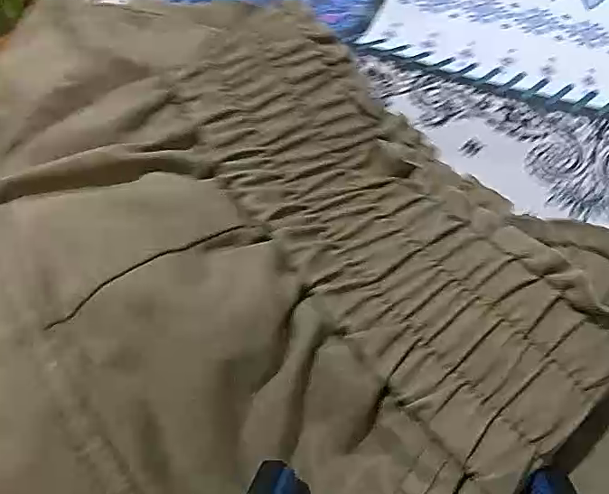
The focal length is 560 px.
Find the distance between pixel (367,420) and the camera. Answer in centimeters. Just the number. 12.3
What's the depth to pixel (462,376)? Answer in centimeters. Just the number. 11.9
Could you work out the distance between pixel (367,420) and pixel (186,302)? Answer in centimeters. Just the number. 5.4
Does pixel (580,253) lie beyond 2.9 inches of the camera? Yep
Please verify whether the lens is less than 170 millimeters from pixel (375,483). Yep
